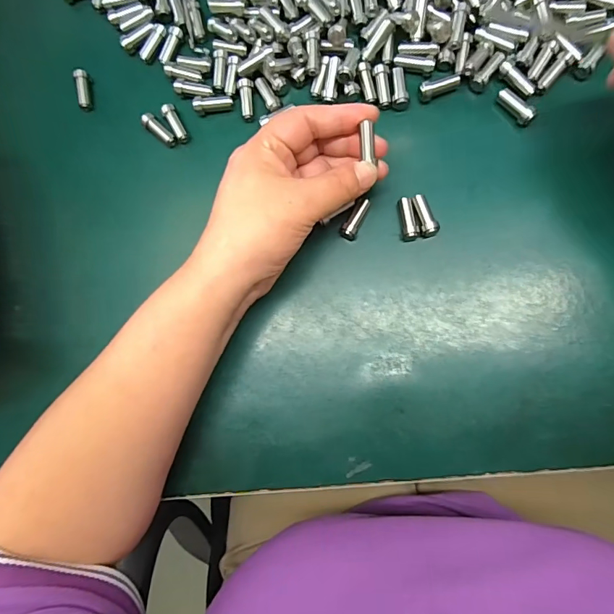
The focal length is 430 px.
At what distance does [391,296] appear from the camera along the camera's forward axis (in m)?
0.27

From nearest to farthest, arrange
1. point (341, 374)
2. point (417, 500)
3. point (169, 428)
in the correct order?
point (169, 428) < point (341, 374) < point (417, 500)

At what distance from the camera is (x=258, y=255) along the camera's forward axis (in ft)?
0.73

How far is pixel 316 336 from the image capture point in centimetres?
27.5

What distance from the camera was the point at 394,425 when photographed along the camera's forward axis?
0.854 feet

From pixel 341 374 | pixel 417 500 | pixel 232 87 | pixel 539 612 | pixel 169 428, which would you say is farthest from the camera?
pixel 417 500

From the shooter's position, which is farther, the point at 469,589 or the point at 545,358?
the point at 545,358

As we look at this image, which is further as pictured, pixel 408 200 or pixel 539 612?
pixel 408 200

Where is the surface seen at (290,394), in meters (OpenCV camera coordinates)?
(-0.010, 0.055, 0.272)

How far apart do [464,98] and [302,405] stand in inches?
8.96

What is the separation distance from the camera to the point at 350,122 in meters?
0.24

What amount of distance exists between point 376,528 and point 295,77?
0.960 feet

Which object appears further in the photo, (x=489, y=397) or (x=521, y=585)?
(x=489, y=397)

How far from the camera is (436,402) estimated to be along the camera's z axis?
0.851ft

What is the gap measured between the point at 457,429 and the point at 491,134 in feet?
0.62

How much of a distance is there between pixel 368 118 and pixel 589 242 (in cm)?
15.7

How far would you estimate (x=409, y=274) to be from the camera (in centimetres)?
27.3

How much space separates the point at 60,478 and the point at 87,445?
0.068ft

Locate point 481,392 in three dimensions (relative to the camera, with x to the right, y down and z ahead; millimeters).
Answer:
(105, 51, 257)

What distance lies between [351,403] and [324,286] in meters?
0.08

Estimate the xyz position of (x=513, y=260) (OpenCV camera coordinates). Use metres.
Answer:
(0.130, -0.029, 0.269)

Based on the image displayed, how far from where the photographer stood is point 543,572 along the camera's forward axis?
0.681 feet

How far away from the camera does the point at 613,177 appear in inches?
10.56
